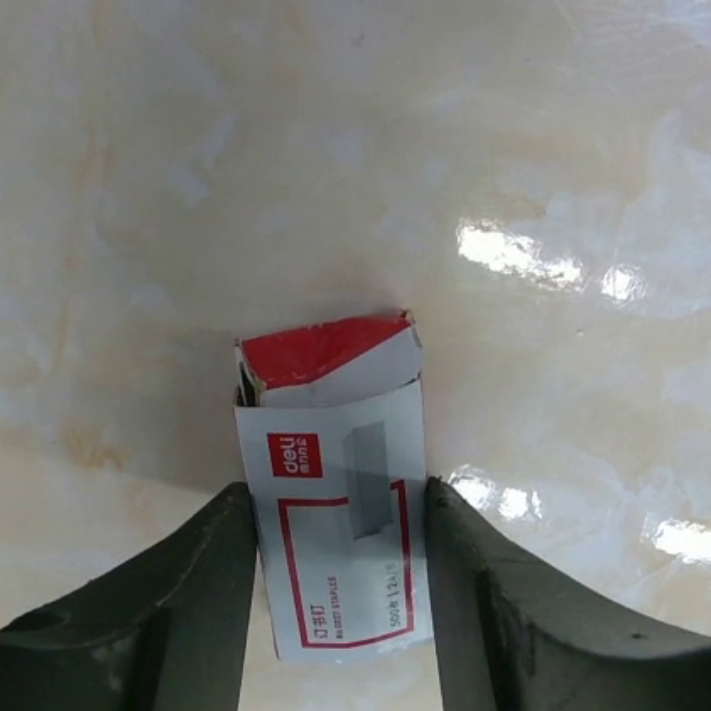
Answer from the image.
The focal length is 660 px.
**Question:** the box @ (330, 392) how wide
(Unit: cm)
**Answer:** around 3.5 cm

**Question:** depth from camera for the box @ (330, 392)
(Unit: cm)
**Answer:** around 12.2 cm

